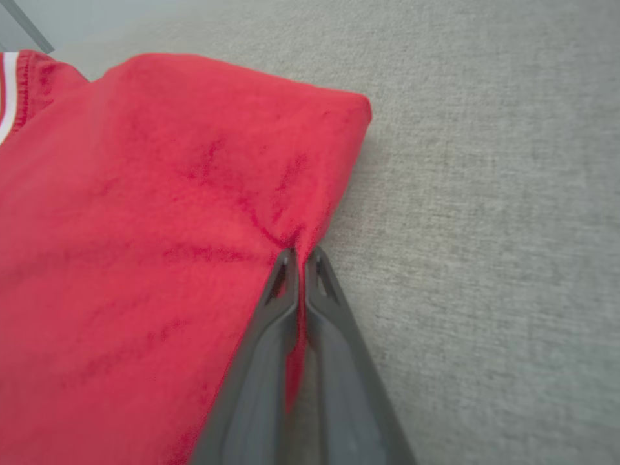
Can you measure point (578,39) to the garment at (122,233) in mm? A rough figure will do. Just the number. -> 199
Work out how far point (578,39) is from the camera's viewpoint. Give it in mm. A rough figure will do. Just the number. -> 137
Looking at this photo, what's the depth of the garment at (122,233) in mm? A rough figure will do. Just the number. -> 103
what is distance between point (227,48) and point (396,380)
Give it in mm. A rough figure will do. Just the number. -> 226
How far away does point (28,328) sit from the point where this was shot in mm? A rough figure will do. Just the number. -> 96
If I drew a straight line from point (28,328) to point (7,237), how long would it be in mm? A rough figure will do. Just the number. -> 36
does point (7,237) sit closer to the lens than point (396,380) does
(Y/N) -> N.
